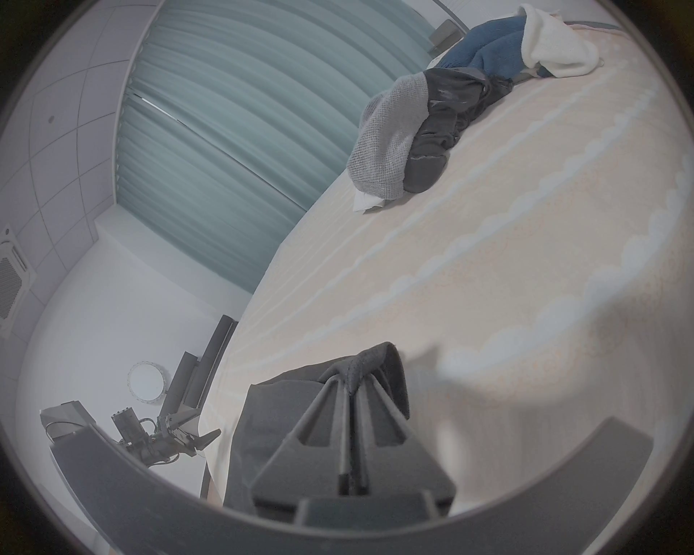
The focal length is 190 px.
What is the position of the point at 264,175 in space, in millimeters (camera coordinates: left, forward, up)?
(683, 1367, 849)

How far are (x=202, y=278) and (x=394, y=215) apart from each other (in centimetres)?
276.8

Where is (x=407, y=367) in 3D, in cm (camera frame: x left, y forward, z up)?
(-3.8, 10.9, -5.7)

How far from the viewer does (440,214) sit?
0.523 ft

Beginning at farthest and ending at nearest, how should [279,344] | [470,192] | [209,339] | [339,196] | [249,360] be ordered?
[209,339] > [339,196] > [249,360] > [279,344] > [470,192]

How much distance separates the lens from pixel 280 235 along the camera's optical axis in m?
1.777

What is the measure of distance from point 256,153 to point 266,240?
857 mm

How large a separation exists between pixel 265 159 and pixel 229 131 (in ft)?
1.295

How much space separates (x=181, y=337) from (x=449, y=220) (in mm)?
2690

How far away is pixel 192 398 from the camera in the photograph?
4.558ft

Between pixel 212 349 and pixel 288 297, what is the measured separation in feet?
7.248

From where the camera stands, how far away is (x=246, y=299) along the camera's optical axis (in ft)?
8.084

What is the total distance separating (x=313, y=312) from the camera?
0.263 m

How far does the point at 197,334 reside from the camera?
186.5cm

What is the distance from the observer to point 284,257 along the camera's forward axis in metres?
0.849

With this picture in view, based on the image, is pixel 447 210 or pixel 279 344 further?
pixel 279 344

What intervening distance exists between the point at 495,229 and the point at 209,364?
254.7cm

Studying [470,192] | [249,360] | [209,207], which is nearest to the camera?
[470,192]

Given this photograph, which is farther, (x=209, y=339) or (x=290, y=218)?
(x=209, y=339)

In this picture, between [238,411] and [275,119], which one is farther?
[275,119]

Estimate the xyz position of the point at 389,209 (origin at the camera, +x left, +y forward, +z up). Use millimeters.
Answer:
(-60, 251, 96)

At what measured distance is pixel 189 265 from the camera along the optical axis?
6.818ft

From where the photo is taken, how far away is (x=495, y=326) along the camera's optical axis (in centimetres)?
8.0
